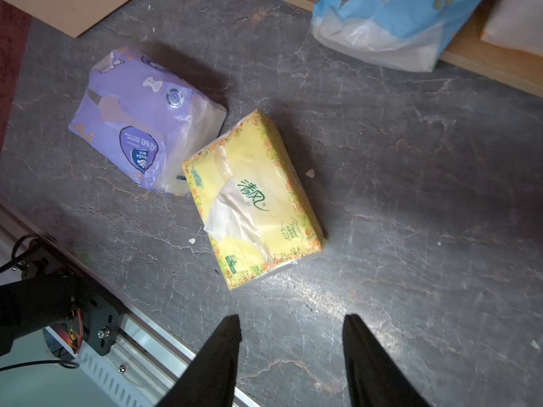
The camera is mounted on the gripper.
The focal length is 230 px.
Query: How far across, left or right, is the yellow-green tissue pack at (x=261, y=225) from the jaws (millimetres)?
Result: 23 millimetres to the left
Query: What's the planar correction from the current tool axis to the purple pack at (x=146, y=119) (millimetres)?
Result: 132 millimetres to the left, 55 millimetres up
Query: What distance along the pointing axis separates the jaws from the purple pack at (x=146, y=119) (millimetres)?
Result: 155 millimetres
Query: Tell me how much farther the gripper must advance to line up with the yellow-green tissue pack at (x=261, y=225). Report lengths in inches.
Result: 3.7 inches
